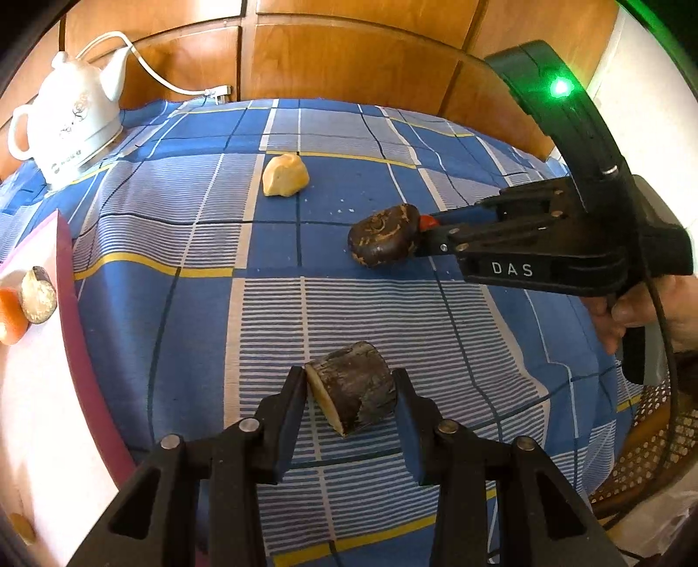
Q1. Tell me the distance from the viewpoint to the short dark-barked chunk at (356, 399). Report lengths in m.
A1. 0.096

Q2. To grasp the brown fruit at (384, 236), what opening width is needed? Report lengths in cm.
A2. 4.6

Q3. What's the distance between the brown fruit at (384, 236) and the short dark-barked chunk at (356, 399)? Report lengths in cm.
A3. 9.5

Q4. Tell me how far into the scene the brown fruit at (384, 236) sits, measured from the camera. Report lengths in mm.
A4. 152

